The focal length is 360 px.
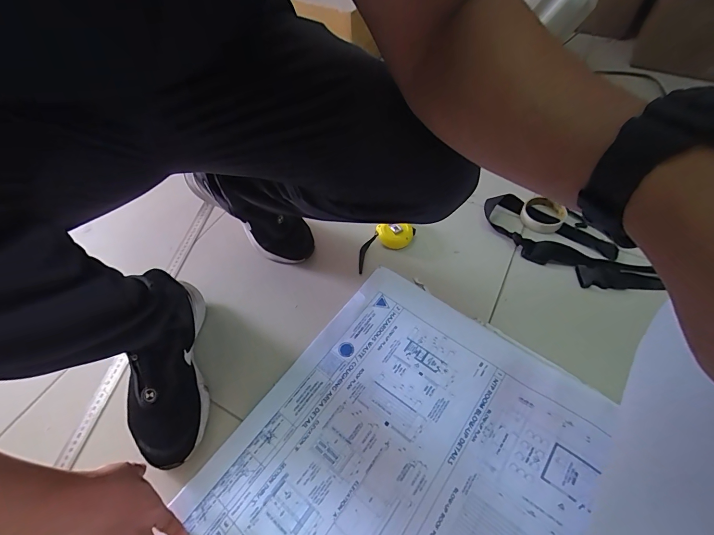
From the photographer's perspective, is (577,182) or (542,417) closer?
(577,182)

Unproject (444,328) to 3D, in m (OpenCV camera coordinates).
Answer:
(0.148, 0.105, 0.608)

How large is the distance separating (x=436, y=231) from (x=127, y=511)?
0.648 m

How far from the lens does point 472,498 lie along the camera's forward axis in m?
0.469

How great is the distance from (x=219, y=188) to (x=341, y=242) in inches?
9.95

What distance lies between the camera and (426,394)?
0.547m

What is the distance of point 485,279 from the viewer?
2.207ft

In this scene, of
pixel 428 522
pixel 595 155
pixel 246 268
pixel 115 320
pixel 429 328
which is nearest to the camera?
pixel 595 155

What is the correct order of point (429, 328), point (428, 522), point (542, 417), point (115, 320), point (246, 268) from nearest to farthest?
1. point (115, 320)
2. point (428, 522)
3. point (542, 417)
4. point (429, 328)
5. point (246, 268)

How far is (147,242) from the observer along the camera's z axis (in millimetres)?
732

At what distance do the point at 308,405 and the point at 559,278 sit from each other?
1.673 feet

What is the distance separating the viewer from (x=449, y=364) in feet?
1.885

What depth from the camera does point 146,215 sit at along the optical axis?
29.10 inches

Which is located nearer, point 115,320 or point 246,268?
point 115,320

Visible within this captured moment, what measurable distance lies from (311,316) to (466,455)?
0.325 metres

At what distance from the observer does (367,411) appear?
540mm

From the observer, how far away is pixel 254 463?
504 millimetres

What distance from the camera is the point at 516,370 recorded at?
56.1 centimetres

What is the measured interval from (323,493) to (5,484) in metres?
0.335

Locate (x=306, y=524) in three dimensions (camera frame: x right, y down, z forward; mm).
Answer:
(-65, 332, 459)

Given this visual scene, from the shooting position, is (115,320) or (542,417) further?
(542,417)

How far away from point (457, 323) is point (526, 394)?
147mm

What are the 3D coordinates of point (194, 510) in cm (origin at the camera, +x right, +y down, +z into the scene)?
(-21.7, 32.6, 47.5)
